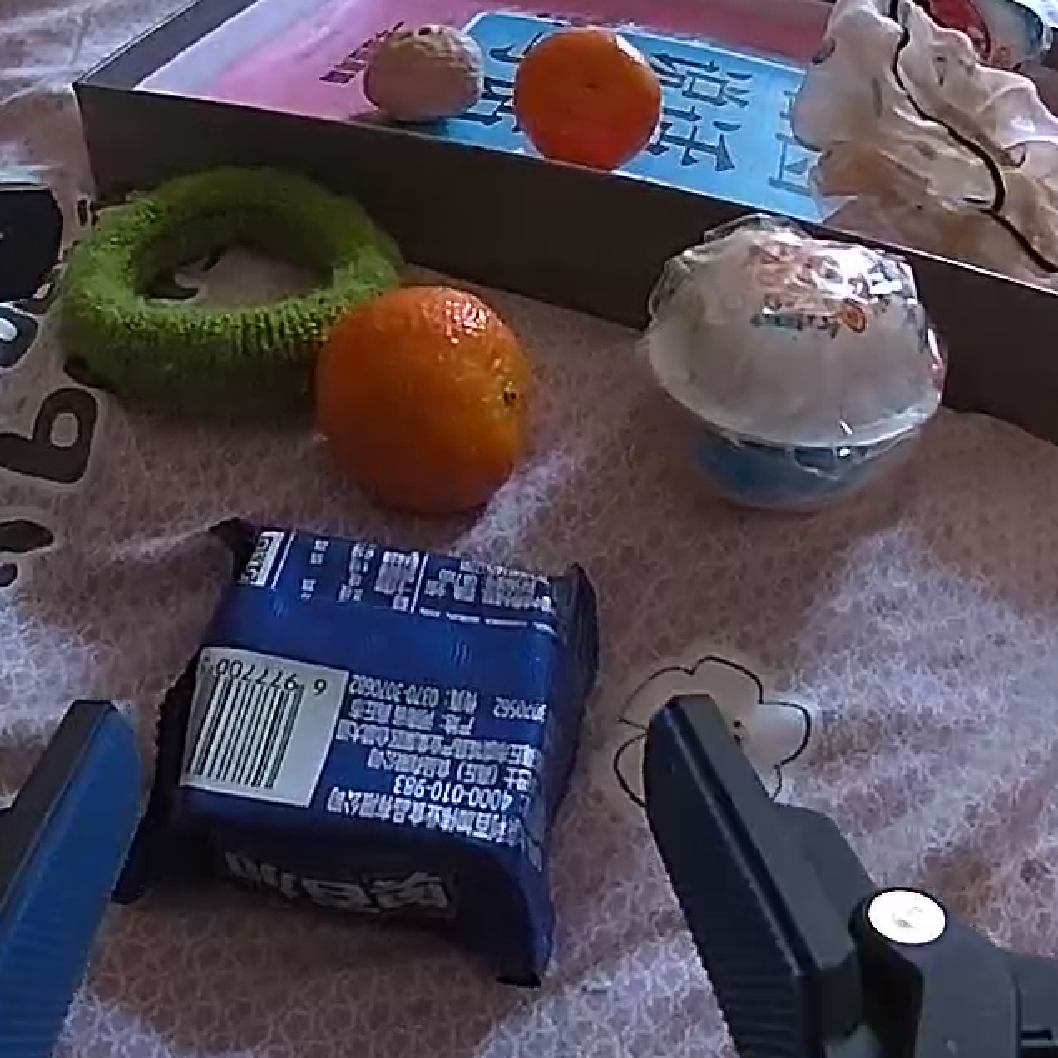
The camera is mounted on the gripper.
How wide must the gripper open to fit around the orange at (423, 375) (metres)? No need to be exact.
0.04m
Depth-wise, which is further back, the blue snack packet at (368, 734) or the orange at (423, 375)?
The orange
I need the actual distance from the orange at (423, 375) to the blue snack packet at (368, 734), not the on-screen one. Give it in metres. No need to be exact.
0.06m
